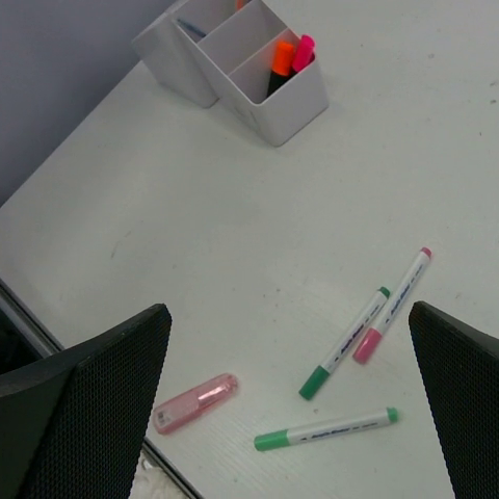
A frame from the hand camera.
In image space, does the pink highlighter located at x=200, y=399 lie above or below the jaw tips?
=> Below
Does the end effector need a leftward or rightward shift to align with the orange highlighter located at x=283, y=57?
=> Left
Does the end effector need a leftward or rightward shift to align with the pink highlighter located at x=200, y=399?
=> Left
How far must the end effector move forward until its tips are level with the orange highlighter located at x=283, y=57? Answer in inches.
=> 15.1 inches
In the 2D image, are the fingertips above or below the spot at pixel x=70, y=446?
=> Above
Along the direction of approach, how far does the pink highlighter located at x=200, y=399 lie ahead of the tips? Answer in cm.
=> 5.6 centimeters
